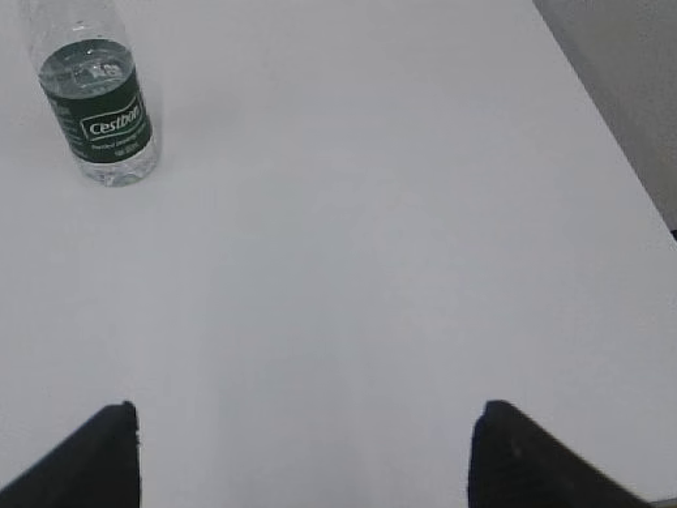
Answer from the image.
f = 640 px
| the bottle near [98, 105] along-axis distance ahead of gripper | 30.4 cm |
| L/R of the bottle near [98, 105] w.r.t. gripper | Left |
